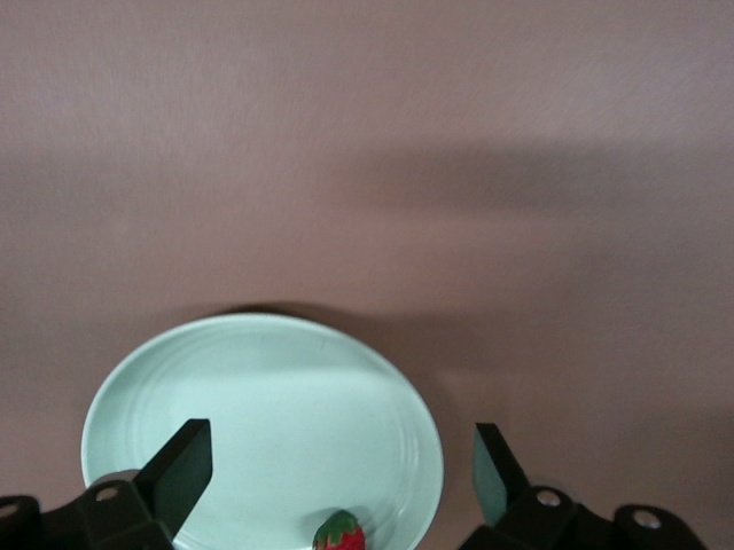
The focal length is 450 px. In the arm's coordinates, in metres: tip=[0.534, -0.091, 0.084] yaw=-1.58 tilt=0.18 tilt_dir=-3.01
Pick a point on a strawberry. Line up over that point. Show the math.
Strawberry: at (340, 534)
Spot straight below the gripper: (347, 356)
Offset right in the image ~ -0.008 m
Offset up in the image ~ -0.114 m
Image right, in the arm's axes = (cos(yaw), sin(yaw)) = (cos(-1.58), sin(-1.58)) = (-0.009, -1.000)
Image up, in the arm's axes = (-sin(yaw), cos(yaw)) = (1.000, -0.009)
Move = offset right * image right + offset up * image up = -0.008 * (-0.009, -1.000) + (-0.114) * (1.000, -0.009) = (-0.114, 0.009) m
Target = tip + move = (0.534, -0.091) + (-0.114, 0.009) = (0.420, -0.082) m
Distance to move = sqrt((-0.114)**2 + 0.009**2) = 0.114 m
Lined up before moving (within 0.02 m)? 0.114 >= 0.02, so no
